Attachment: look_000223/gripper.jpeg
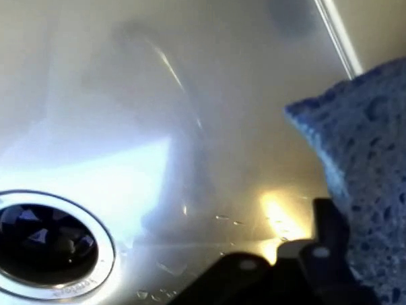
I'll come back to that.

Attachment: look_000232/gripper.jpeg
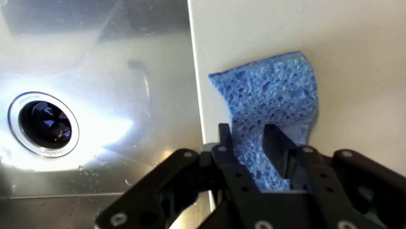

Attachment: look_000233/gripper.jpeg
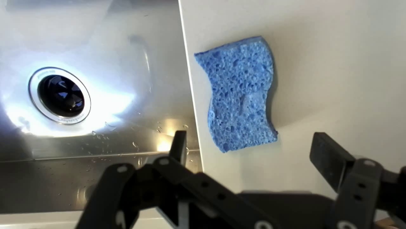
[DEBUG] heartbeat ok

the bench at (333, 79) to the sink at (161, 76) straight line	28 cm
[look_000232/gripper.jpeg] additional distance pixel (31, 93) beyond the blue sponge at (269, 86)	21 cm
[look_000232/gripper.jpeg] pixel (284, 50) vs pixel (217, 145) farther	Pixel (284, 50)
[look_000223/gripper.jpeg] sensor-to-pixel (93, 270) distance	43 cm
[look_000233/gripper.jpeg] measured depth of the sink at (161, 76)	42 cm
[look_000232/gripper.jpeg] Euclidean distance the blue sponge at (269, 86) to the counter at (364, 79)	7 cm
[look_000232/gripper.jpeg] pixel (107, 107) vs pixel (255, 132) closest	Pixel (255, 132)
